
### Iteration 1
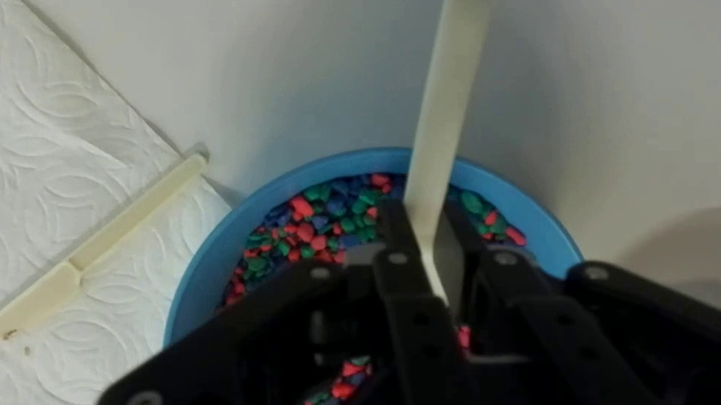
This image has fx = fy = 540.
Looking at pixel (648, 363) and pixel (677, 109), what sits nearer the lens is pixel (648, 363).
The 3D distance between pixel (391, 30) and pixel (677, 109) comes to 0.147 m.
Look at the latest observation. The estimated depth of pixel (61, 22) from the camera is 0.232 m.

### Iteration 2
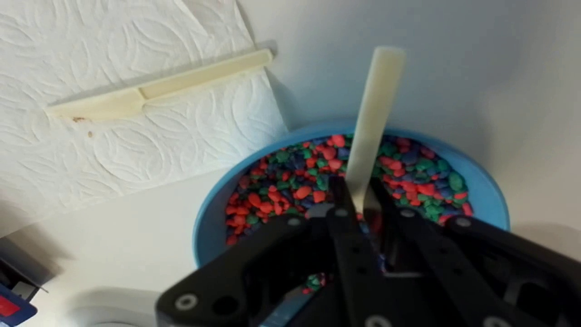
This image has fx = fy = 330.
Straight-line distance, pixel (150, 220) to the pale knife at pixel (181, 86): 0.124 m.
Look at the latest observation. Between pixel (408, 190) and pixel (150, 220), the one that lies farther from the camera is pixel (150, 220).
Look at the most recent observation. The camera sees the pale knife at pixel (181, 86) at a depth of 0.196 m.
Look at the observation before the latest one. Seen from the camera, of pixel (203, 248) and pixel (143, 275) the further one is pixel (143, 275).
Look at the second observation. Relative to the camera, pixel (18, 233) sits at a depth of 0.276 m.
